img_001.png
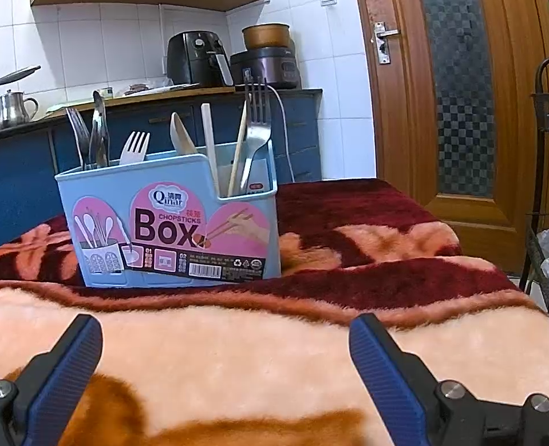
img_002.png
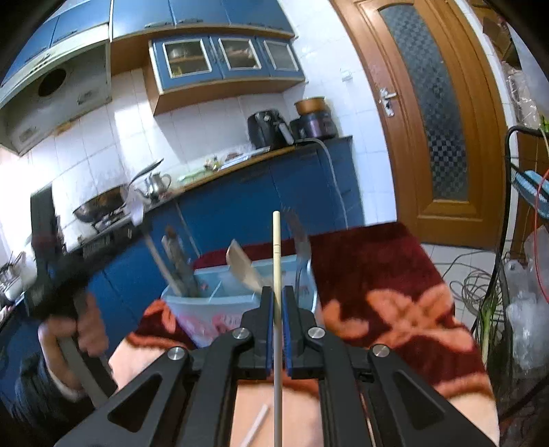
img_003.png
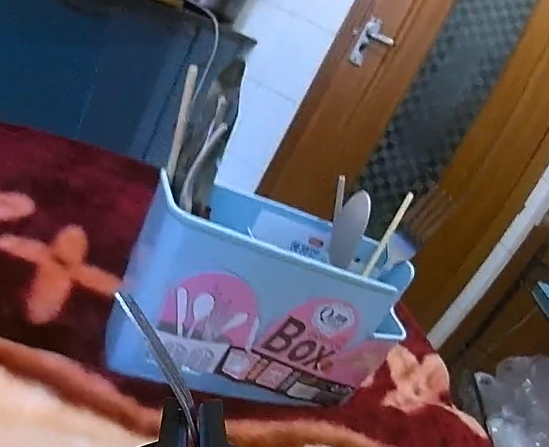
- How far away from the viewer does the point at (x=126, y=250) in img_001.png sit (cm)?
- Approximately 27.5 cm.
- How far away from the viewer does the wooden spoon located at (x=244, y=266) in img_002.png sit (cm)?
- Looks like 23.5 cm.
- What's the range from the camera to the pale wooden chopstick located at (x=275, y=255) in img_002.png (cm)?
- Approximately 13.7 cm.
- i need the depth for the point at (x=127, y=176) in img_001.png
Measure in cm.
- The point at (x=127, y=176) in img_001.png sits about 25.5 cm away.
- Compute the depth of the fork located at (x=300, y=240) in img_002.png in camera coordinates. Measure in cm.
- Maybe 21.3 cm.
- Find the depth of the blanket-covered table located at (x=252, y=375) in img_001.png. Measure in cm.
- The blanket-covered table located at (x=252, y=375) in img_001.png sits about 17.9 cm away.
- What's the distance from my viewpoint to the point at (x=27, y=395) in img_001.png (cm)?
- Its depth is about 6.0 cm.
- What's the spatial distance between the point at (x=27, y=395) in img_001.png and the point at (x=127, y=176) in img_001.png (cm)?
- I'd say 21.8 cm.
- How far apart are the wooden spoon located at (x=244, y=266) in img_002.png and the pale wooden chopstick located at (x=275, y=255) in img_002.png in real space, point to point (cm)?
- I'd say 10.5 cm.
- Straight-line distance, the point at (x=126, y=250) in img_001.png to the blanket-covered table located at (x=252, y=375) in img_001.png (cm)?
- Approximately 16.0 cm.
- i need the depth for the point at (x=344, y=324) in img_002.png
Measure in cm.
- Roughly 25.5 cm from the viewpoint.
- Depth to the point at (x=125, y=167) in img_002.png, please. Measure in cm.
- About 95.1 cm from the camera.
